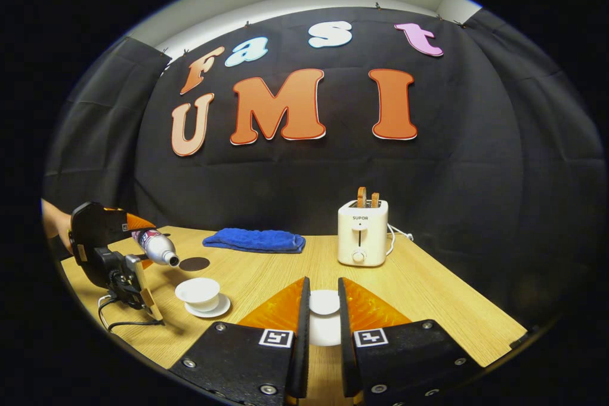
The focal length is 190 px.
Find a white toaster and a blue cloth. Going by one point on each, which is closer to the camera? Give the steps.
White toaster: at (363, 221), depth: about 42.9 cm
Blue cloth: at (252, 240), depth: about 59.9 cm
Compare the depths: 42.9 < 59.9
Closer to the camera: white toaster
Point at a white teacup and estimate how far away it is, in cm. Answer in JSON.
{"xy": [196, 291], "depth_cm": 23.4}
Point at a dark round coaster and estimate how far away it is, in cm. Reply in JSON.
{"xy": [196, 263], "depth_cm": 43.4}
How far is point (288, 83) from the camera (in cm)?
59.8
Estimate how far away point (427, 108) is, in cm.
51.9
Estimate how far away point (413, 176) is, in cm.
59.5
